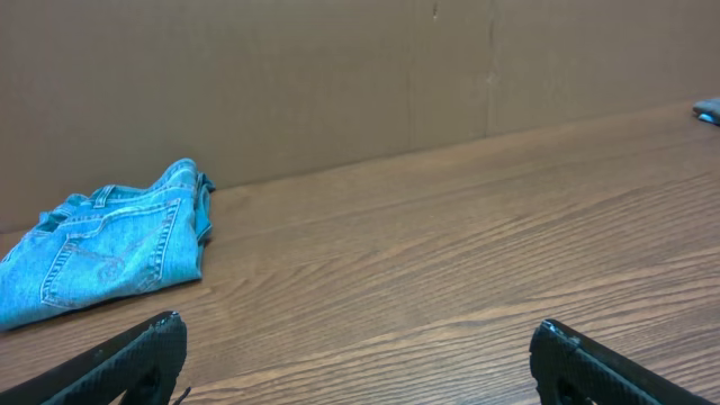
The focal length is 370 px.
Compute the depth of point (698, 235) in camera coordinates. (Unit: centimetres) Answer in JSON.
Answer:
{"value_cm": 37.0}
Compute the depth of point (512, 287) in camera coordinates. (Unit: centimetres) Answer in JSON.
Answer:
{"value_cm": 33.8}
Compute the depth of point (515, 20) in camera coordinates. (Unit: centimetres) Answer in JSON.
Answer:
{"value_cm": 58.4}
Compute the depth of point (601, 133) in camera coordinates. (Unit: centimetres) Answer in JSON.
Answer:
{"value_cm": 62.5}
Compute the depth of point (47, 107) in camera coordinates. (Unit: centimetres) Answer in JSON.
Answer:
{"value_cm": 49.1}
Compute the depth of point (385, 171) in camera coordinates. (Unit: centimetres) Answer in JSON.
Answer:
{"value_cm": 59.3}
